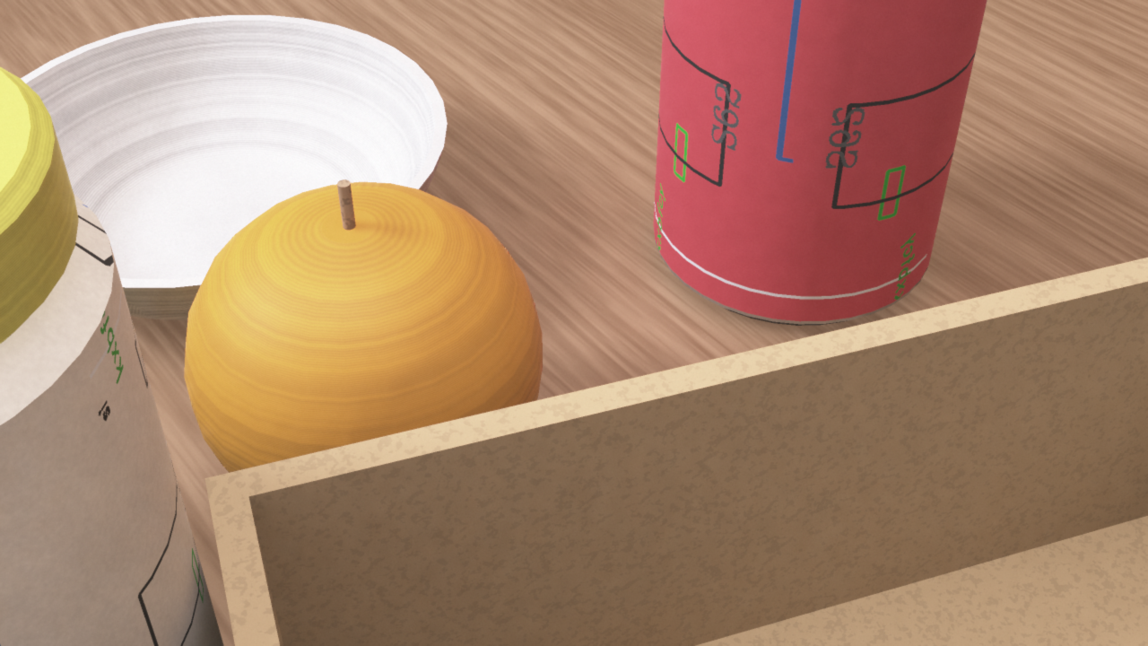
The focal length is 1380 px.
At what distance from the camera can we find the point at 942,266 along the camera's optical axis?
0.366 meters

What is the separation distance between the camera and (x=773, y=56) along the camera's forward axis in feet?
0.972

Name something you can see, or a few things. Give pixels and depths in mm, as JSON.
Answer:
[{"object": "bowl", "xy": [228, 134], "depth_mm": 400}]

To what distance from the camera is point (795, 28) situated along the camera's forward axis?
0.290 meters

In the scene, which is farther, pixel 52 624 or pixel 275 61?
pixel 275 61

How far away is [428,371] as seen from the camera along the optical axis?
257mm

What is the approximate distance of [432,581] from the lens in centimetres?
23.3

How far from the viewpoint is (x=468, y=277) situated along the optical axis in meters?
0.267

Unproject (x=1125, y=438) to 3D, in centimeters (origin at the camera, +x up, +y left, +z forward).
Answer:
(-2.3, -11.0, 27.5)

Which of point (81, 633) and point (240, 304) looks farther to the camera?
point (240, 304)

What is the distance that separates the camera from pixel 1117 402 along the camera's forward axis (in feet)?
0.873

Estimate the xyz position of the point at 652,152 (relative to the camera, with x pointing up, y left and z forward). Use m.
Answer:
(0.050, -0.023, 0.407)

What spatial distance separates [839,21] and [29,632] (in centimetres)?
20.0

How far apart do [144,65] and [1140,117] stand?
29.8cm

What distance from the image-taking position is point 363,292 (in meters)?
0.257

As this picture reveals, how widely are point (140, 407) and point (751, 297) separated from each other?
198 millimetres

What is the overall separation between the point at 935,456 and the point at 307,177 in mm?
206

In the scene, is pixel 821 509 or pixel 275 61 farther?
pixel 275 61
